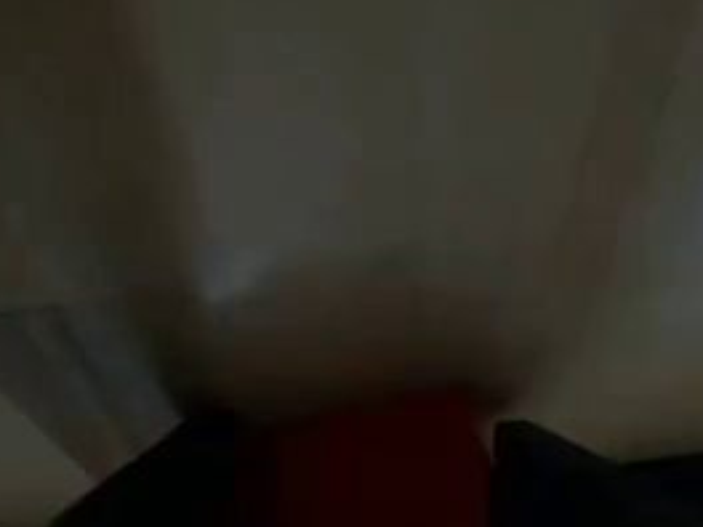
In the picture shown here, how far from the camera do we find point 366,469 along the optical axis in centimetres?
9.8

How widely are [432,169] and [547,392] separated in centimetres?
5.0

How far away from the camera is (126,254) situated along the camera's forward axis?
0.066 meters

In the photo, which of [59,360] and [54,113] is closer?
[54,113]

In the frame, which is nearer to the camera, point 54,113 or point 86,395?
point 54,113

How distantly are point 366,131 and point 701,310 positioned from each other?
5.2cm

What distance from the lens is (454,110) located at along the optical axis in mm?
57

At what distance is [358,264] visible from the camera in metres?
0.072

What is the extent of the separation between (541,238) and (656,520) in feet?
0.090

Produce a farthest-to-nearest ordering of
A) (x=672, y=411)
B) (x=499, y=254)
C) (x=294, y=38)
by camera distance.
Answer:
(x=672, y=411) → (x=499, y=254) → (x=294, y=38)

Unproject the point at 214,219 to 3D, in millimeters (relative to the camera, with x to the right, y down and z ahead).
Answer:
(-10, -3, 64)

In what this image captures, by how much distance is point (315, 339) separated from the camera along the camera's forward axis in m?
0.083

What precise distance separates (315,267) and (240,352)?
1.6 cm

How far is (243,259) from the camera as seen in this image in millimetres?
69

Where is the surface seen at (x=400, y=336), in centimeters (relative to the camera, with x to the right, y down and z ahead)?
(0.5, 0.7, 8.5)

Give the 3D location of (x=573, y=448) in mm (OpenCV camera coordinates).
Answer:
(24, 20, 95)

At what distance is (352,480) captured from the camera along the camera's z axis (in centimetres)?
9.7

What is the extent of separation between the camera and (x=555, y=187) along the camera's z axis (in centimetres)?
6.6

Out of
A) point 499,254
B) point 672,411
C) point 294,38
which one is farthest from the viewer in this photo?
point 672,411

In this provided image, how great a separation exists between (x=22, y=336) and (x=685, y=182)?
5.7 cm

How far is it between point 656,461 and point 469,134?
0.091 m

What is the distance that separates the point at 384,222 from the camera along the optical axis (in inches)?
2.64

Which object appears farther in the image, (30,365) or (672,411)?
(672,411)
